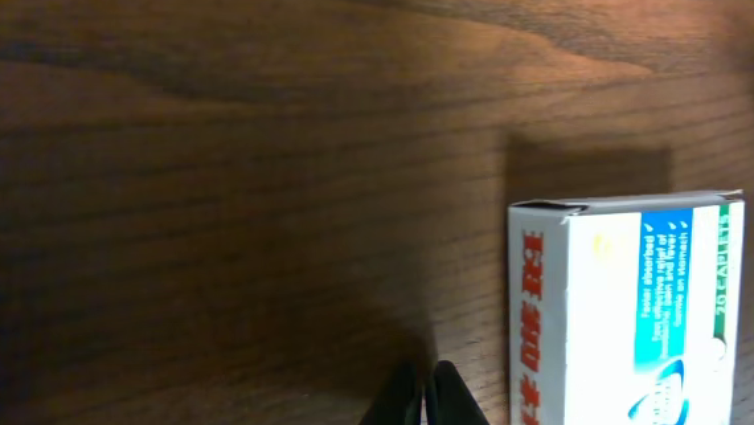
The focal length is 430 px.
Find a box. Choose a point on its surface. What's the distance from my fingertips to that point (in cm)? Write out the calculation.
Where the fingertips would meet: pixel (415, 384), depth: about 9.5 cm
Box: pixel (623, 262), depth: about 8.4 cm
Ahead = object depth - fingertip depth = 8.4 - 9.5 = -1.1 cm
Right of the fingertips: about 4.1 cm
Down from the fingertips: about -2.8 cm
Straight-line distance = sqrt(ahead^2 + right^2 + down^2) = sqrt((-1.1)^2 + 4.1^2 + (-2.8)^2) = 5.1 cm
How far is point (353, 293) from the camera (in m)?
0.09
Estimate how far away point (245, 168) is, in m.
0.08
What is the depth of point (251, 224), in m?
0.08
